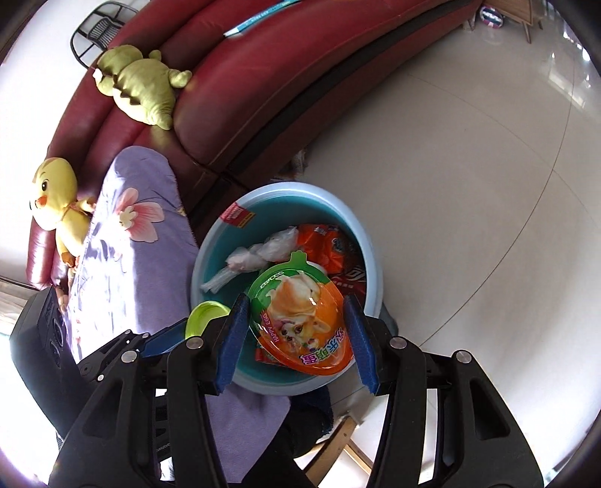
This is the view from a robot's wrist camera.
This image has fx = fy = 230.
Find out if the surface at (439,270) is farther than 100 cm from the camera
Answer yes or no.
no
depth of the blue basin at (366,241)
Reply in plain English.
It's 19.3 cm away.
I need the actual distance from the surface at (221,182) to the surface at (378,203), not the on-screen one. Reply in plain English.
About 44.4 cm, straight-line.
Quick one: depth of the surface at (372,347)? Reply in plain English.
It's roughly 7.3 cm from the lens.
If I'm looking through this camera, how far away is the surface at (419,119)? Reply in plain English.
I'd say 62.0 cm.
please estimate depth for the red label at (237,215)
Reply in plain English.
About 28.9 cm from the camera.
